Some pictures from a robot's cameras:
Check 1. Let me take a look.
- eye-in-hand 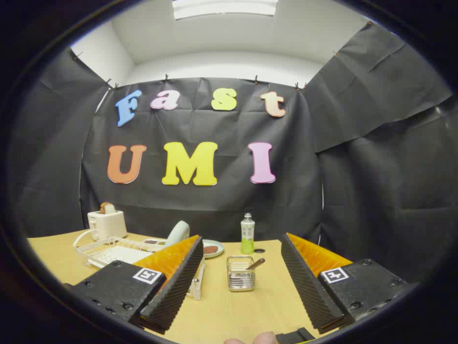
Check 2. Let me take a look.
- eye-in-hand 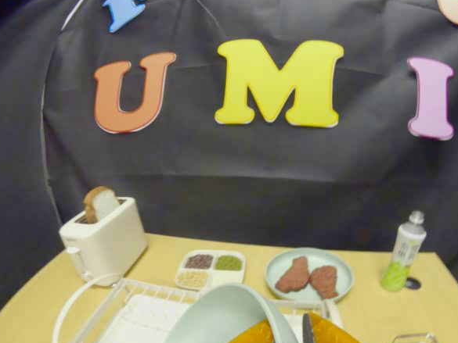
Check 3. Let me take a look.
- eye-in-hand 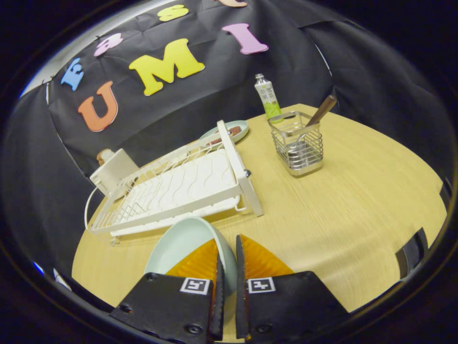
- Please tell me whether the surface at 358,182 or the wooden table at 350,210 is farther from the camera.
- The surface at 358,182 sits farther back.
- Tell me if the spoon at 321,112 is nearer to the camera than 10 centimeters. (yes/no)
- No
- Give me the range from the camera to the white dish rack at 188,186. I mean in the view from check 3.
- It's 36.9 centimeters away.
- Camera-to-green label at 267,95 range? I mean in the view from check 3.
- 43.8 centimeters.
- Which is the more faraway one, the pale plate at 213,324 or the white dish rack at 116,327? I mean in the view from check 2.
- The white dish rack is further.
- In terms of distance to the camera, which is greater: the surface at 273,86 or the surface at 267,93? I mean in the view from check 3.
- The surface at 273,86 is further.
